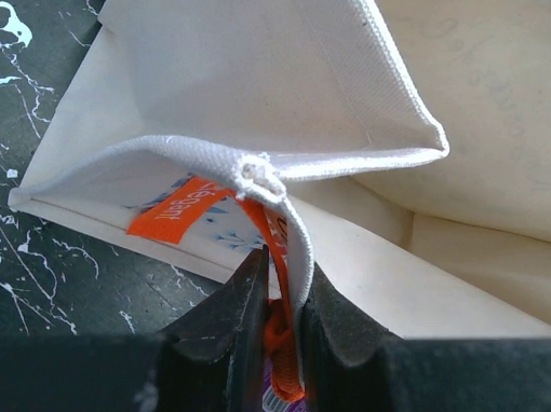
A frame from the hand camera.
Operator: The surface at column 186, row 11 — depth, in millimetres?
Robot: I'd say 183 millimetres.
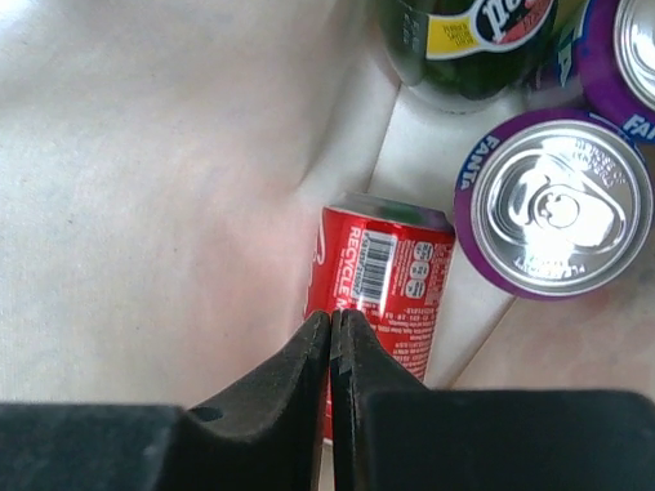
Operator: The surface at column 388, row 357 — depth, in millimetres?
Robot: I'd say 102 millimetres.
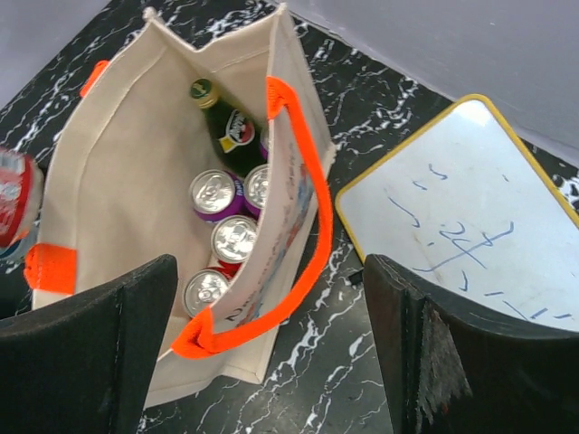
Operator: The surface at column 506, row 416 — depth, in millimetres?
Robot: I'd say 63 millimetres.
